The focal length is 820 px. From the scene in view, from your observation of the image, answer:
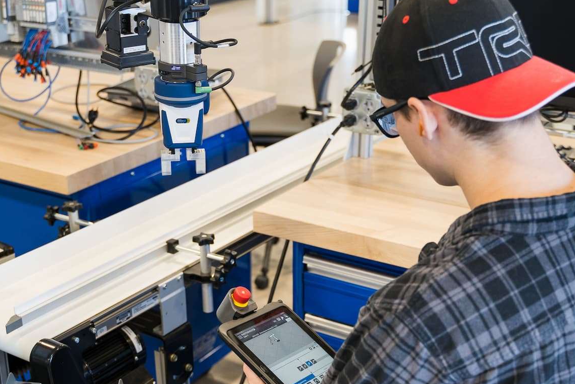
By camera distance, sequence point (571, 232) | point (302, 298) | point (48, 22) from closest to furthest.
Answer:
1. point (571, 232)
2. point (302, 298)
3. point (48, 22)

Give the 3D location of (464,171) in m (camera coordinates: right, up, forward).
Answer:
(0.23, 0.03, 1.10)

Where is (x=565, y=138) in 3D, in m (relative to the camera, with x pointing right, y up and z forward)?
(0.71, 0.14, 2.18)

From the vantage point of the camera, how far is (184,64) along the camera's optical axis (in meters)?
1.35

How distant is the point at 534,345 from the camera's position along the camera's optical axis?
3.23 ft

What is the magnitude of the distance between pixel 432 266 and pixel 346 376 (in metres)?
0.18

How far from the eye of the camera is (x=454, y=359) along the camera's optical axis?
97 cm

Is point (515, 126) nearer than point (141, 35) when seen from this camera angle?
Yes

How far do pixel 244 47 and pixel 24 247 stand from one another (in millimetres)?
4618

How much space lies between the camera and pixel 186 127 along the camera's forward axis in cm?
138

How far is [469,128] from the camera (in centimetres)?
107

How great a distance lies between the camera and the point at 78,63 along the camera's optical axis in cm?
239

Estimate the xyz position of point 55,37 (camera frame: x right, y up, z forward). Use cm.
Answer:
(-67, 44, 235)

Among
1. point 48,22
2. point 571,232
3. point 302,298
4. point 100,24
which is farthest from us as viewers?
point 48,22

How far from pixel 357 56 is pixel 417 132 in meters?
0.97

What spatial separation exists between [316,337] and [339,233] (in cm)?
27

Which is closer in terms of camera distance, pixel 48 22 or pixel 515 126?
pixel 515 126

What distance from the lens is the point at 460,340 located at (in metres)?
0.97

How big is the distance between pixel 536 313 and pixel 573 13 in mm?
1003

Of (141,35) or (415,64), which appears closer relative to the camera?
(415,64)

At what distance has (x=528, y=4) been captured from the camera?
1.83 metres

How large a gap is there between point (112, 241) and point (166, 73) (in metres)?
0.50

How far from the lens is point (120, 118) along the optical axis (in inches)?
96.8
